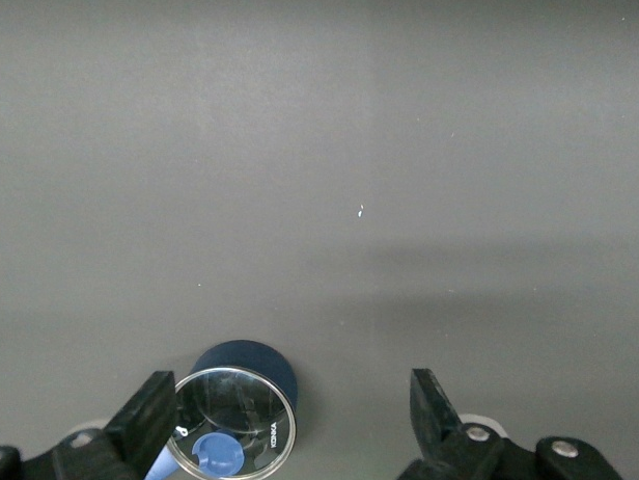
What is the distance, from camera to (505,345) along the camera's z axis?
56.0 centimetres

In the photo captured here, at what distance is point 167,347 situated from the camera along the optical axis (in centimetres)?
57.4

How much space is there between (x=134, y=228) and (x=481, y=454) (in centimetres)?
53.0

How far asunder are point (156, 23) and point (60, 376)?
0.51 metres

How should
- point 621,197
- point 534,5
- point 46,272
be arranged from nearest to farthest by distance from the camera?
point 534,5, point 621,197, point 46,272

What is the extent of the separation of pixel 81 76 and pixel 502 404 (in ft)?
2.36

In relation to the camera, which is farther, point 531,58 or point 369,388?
point 369,388

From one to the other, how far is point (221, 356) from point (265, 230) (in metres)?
0.18

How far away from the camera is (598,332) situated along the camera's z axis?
553 mm

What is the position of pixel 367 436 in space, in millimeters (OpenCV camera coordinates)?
(73, 296, 599)

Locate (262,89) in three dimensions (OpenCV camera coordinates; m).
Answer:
(-0.069, -0.184, 0.493)

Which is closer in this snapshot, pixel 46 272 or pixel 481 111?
pixel 481 111

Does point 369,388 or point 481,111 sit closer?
point 481,111

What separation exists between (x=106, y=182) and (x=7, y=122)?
0.14 meters

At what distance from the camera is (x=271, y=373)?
52.0 centimetres

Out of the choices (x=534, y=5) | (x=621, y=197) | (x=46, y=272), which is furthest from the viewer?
(x=46, y=272)

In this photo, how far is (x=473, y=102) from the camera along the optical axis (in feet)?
1.61

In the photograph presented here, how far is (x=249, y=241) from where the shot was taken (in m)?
0.54

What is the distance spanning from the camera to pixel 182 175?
0.52 m

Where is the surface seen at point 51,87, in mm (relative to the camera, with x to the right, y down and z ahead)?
(-334, -189, 498)

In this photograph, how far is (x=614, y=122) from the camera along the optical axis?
0.49 m

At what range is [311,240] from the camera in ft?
1.75

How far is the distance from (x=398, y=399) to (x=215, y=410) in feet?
0.85
